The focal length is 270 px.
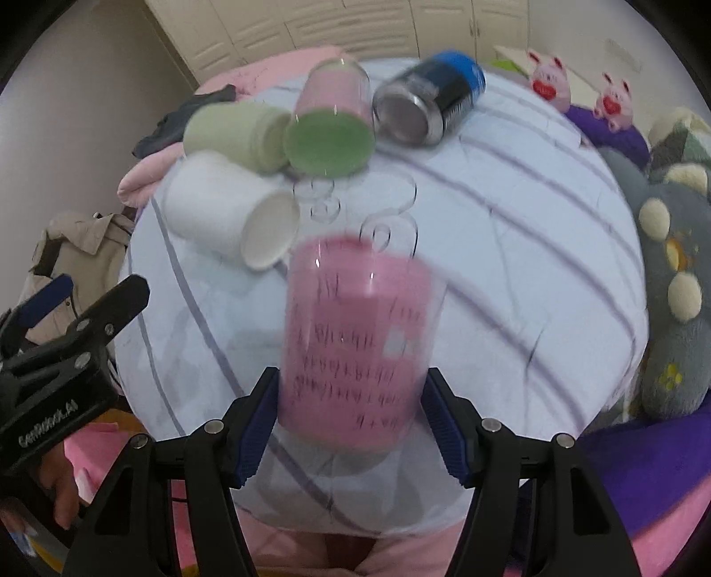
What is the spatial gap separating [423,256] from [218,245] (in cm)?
12.0

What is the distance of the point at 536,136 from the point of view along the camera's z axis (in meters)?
0.169

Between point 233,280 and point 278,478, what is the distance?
128mm

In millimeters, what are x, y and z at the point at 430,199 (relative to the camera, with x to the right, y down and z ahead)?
(52, -69, 165)

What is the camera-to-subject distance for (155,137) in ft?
2.376

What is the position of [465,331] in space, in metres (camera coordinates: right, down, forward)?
(0.057, 0.014, 0.127)

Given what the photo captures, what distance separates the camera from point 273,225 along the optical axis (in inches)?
6.07

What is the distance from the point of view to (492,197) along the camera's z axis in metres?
0.155

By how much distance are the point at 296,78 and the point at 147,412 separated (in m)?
0.482

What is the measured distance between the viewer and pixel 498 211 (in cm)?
14.9

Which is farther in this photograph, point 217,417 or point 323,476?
point 217,417

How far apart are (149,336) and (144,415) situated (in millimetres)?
64

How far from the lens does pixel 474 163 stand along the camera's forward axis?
0.561ft

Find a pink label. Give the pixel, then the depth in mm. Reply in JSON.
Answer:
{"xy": [351, 342], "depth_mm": 84}

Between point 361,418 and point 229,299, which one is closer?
point 361,418

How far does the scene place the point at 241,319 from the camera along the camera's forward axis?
16.1 centimetres

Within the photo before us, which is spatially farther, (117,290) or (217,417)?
(217,417)

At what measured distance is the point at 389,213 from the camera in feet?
0.550
